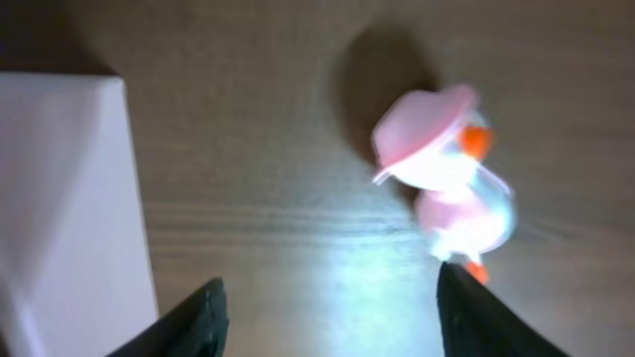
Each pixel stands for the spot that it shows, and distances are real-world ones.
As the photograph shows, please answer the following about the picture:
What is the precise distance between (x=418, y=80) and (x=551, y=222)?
171 mm

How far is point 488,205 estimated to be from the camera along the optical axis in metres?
0.181

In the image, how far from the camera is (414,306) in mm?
258

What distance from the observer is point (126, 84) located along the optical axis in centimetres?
16.2

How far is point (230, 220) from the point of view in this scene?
200mm

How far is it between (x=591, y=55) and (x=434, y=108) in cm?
13.6

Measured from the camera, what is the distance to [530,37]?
0.645ft

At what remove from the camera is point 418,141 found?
163 mm

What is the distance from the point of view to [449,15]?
0.182 meters

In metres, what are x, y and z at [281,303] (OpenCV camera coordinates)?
(-0.024, 0.091, 0.231)

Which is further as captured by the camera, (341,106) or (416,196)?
(416,196)

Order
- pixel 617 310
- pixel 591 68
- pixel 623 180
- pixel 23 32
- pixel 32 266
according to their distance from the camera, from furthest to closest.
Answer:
1. pixel 617 310
2. pixel 623 180
3. pixel 591 68
4. pixel 32 266
5. pixel 23 32

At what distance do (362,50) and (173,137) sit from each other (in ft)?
0.379

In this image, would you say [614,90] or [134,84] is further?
[614,90]

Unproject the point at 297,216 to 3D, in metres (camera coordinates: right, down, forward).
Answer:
(-0.011, 0.025, 0.208)

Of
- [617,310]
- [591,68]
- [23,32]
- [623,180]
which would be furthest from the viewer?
[617,310]

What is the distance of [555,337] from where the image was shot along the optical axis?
1.020 ft

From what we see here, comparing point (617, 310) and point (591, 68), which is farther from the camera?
point (617, 310)

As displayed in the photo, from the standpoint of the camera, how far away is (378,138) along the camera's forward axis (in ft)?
0.597

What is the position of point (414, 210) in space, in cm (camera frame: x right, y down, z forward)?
(7.0, 2.3, 22.5)

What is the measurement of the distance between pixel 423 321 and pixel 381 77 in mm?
202

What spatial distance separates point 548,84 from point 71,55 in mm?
277
